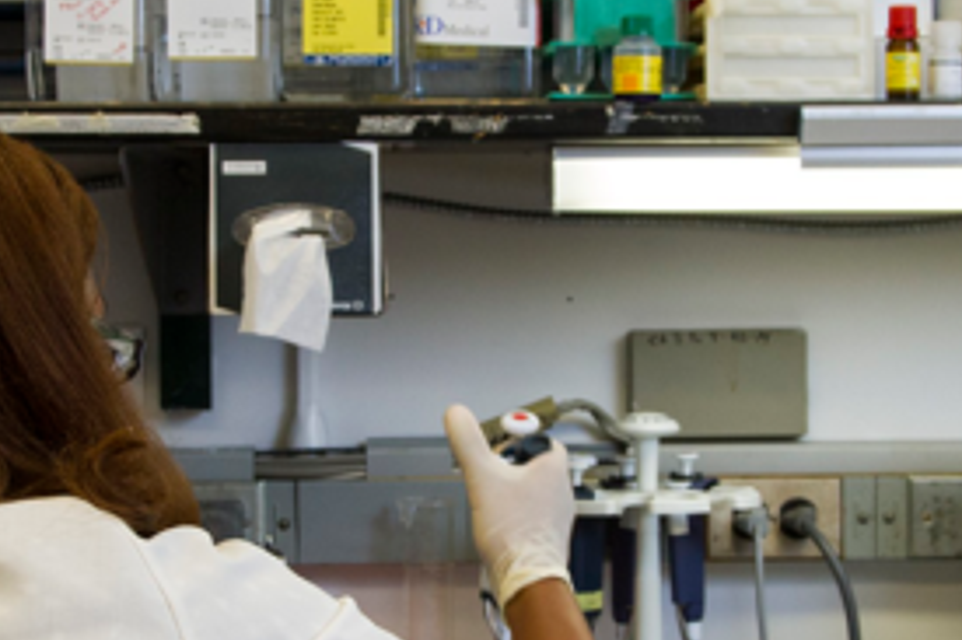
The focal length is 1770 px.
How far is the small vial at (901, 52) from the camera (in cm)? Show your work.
Edges: (903, 3), (903, 100)
Real size ≈ 8.6 cm
Apparent size = 100 - 3 = 97 px
Distance from the camera = focal length * real size / apparent size = 1770 * 8.6 / 97 = 156.9 cm
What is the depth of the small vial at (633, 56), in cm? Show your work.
Edges: (637, 16), (637, 96)
Real size ≈ 7.1 cm
Apparent size = 96 - 16 = 80 px
Distance from the camera = focal length * real size / apparent size = 1770 * 7.1 / 80 = 157.1 cm
